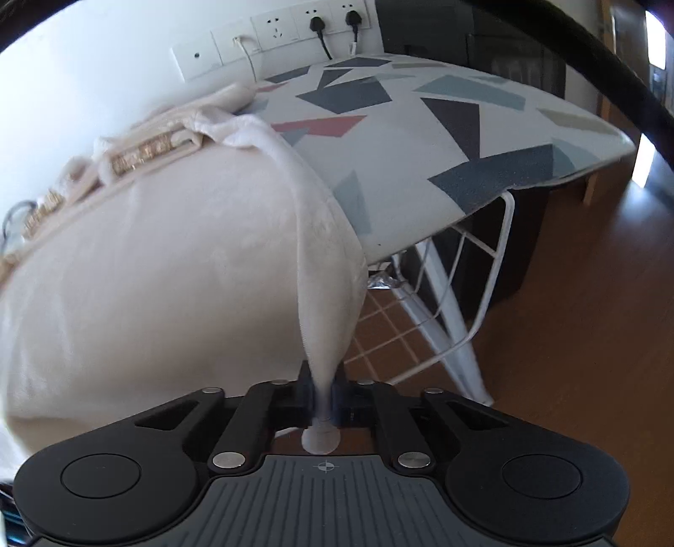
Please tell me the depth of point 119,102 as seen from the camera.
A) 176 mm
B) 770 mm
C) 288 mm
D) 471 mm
D
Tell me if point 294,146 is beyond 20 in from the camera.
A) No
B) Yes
A
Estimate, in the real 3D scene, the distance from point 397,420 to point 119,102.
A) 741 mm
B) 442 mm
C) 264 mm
A
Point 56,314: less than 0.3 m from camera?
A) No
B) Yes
B
